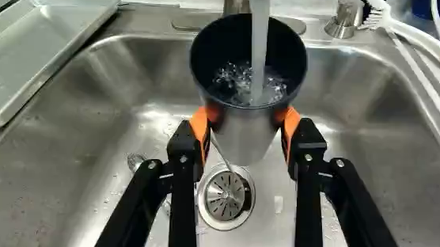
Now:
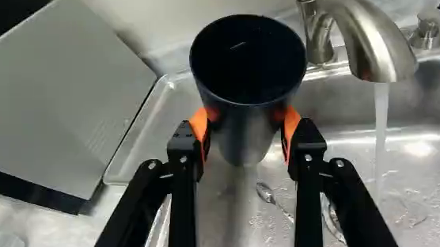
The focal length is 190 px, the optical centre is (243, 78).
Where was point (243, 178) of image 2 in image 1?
[116, 147]
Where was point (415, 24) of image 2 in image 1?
[335, 15]
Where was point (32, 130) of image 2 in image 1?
out of view
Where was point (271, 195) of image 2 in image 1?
hidden
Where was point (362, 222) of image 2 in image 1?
on the gripper
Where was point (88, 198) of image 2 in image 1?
out of view
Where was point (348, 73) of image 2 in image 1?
hidden
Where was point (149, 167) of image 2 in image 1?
on the gripper
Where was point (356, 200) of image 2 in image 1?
on the gripper
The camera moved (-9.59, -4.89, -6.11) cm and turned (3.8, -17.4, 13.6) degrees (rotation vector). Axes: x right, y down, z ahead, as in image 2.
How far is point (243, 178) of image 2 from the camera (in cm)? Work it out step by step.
In image 1: (116, 147)
Lens distortion: small
Without the rotation = (116, 147) rotated by (-3.8, 17.4, -13.6) degrees = (203, 171)
Disparity in x = 203 - 243 = -40 px
Pixels from centre = 203 - 243 = -40 px
Depth = (focal length * move right - pixels from centre * move ahead) / disparity = (190 * (-9.59) - (-40) * (-6.11)) / (-40) = (-1822.1 - 244.4) / (-40) = -2066.5 / (-40) = 51.7 cm
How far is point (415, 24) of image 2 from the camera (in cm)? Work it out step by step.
In image 1: (335, 15)
Lens distortion: small
Without the rotation = (335, 15) rotated by (-3.8, 17.4, -13.6) degrees = (396, -14)
Disparity in y = -14 - 24 = -38 px
Pixels from centre = -14 - 78 = -92 px
Depth = (focal length * move down - pixels from centre * move ahead) / disparity = (190 * (-4.89) - (-92) * (-6.11)) / (-38) = (-929.1 - 562.12) / (-38) = -1491.22 / (-38) = 39.2 cm
